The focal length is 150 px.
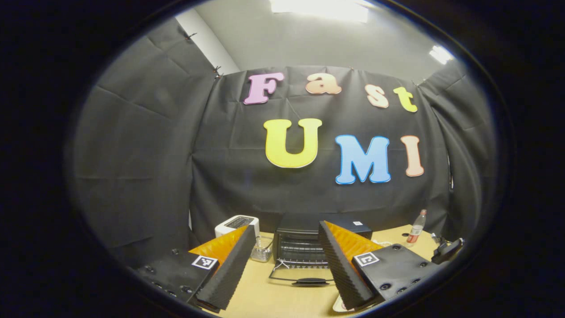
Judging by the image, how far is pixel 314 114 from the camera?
0.815 meters

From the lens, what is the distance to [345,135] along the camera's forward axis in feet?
2.435

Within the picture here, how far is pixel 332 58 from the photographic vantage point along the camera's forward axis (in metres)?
1.556

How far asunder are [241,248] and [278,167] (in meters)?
0.655

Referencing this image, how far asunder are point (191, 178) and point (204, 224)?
372 millimetres

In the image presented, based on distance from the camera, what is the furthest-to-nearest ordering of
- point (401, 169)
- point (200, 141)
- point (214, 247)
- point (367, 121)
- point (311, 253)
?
point (200, 141), point (367, 121), point (401, 169), point (311, 253), point (214, 247)

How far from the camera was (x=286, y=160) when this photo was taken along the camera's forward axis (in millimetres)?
753

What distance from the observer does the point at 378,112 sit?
0.738 meters

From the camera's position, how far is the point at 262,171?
76.0 centimetres

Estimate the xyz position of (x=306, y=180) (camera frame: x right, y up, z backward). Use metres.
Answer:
(0.127, -0.124, -0.720)

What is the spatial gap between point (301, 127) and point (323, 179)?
35.4cm

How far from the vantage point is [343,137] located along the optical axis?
0.735m

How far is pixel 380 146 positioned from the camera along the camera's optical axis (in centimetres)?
68.0

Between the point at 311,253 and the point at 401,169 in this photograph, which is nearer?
the point at 311,253

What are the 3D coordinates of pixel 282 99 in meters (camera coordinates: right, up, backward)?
(-0.003, 0.452, -0.887)

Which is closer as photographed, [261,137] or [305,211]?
[305,211]

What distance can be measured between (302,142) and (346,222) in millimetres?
518

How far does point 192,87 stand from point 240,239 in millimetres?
1214

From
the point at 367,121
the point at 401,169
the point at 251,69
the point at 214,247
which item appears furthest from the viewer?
the point at 251,69

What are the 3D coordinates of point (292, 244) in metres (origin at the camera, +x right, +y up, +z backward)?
(0.044, -0.429, -0.523)

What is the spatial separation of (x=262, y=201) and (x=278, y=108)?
2.126ft

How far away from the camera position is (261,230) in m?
0.725
